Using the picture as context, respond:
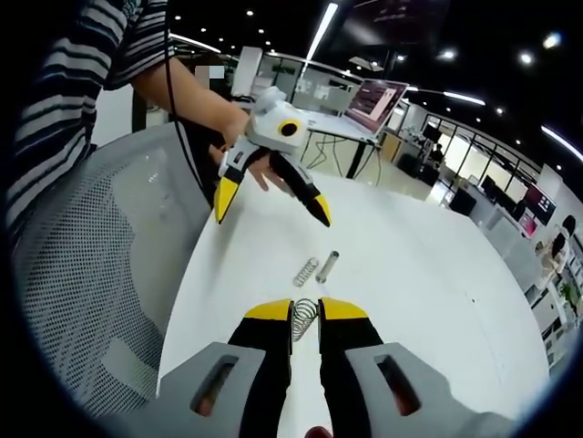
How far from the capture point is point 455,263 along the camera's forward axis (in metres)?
0.403

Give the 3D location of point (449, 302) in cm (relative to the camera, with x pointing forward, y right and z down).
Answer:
(28.2, 31.3, 17.9)

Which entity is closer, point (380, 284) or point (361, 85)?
point (380, 284)

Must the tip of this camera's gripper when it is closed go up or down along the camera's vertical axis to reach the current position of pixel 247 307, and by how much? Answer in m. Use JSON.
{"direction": "down", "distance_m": 0.049}

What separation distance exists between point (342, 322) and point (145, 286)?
22.8 cm

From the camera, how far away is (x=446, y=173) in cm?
433.8

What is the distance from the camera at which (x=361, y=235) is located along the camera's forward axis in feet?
1.294

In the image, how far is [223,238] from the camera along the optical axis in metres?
0.292

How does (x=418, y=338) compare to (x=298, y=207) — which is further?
(x=298, y=207)

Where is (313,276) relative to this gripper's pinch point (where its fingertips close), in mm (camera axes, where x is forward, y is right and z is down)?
(152, 17, 28)

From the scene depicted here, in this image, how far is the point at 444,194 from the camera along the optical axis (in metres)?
4.000

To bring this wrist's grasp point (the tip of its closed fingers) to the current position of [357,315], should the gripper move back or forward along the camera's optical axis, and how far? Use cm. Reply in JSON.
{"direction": "back", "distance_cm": 4.4}

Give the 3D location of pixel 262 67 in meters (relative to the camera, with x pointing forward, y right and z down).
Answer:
(4.256, -1.046, -4.265)

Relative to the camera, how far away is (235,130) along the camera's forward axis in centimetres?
26.8

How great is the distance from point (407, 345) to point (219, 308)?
10.36 inches

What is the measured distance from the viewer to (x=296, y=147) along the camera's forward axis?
0.880 ft

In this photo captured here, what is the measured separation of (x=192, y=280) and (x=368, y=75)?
245.78 inches

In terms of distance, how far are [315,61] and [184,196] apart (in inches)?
234.33

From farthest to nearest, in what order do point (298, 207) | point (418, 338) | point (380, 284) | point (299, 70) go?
point (299, 70), point (298, 207), point (380, 284), point (418, 338)

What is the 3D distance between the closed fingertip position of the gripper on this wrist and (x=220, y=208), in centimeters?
12.5

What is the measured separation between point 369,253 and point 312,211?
15.7cm

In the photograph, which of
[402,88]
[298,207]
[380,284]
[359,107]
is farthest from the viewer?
[359,107]

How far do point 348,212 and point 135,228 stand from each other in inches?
16.98

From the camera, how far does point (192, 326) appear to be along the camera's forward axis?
6.58 inches

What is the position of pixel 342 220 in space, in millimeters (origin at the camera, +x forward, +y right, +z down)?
(424, 95, 9)

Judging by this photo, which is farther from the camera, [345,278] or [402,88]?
[402,88]

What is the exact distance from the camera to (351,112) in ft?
2.488
